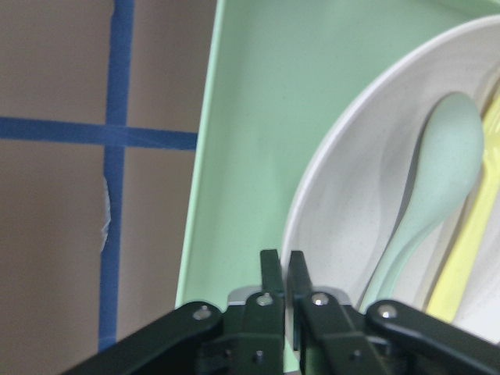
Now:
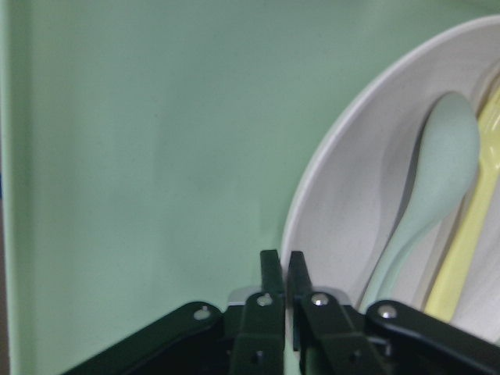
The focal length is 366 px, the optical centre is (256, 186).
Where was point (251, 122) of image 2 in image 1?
[339, 103]
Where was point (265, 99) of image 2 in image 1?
[349, 88]
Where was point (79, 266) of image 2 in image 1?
[222, 200]
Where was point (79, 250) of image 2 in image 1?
[223, 188]
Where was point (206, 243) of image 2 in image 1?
hidden
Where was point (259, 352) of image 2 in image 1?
on the gripper
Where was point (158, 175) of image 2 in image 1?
[277, 138]
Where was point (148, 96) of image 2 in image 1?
[278, 82]
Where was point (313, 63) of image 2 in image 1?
[382, 63]
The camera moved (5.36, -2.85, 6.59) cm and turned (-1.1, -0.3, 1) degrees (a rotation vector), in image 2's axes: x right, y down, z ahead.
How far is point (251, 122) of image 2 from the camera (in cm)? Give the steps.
Same point in image 1: (339, 103)
Lens distortion: small
With the camera's turn undone = (339, 103) rotated by (1.1, 0.3, -1) degrees = (340, 94)
Parallax in x = 340 - 251 = 89 px
Pixels from centre = 340 - 256 = 84 px
Depth = (focal length · move right - pixels from centre · move ahead) / parallax = (366 · 5.36 - 84 · 6.59) / 89 = (1961.76 - 553.56) / 89 = 1408.2 / 89 = 15.8 cm
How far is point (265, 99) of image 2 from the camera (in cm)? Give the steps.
Same point in image 1: (349, 88)
Lens distortion: small
With the camera's turn undone = (349, 88) rotated by (1.1, 0.3, -1) degrees = (350, 79)
Parallax in x = 350 - 265 = 85 px
Pixels from centre = 350 - 256 = 94 px
Depth = (focal length · move right - pixels from centre · move ahead) / parallax = (366 · 5.36 - 94 · 6.59) / 85 = (1961.76 - 619.46) / 85 = 1342.3 / 85 = 15.8 cm
